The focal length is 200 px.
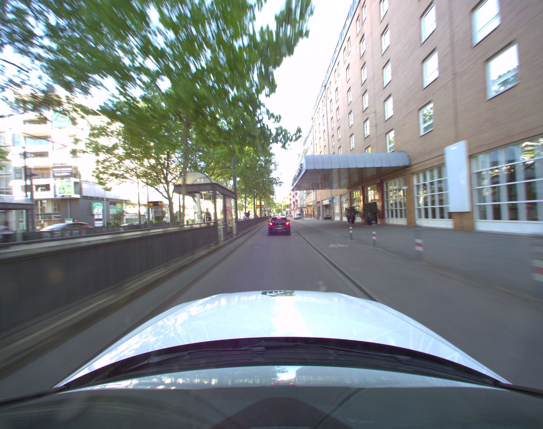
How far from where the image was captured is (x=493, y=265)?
15.9ft

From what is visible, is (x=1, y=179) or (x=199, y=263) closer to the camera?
(x=199, y=263)

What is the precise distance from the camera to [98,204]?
4434 centimetres

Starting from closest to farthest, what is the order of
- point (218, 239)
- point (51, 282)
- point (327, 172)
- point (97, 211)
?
1. point (51, 282)
2. point (218, 239)
3. point (327, 172)
4. point (97, 211)

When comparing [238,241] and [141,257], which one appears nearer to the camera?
[141,257]

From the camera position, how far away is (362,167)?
14.2m

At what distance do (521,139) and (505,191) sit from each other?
337 cm

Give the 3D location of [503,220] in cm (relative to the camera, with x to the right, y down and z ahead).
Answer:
(1139, 34, 1013)

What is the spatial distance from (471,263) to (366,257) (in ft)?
8.13

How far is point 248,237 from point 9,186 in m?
70.4

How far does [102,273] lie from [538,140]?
13.7 meters

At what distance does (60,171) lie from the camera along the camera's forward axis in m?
38.2

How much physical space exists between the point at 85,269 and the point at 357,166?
1470 cm

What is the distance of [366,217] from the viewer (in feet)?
59.6

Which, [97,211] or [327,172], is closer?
[327,172]

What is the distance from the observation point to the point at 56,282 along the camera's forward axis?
2.35 meters

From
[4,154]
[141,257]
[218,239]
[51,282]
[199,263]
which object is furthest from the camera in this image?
[4,154]

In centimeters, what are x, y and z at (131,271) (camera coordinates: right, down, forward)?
(-251, 100, 355)

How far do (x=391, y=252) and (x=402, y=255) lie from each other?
0.55 m

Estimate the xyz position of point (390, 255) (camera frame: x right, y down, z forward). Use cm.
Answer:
(377, 137, 663)

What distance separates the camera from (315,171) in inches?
580

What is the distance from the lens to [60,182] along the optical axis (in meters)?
38.2

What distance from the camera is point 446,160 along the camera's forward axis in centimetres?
1108
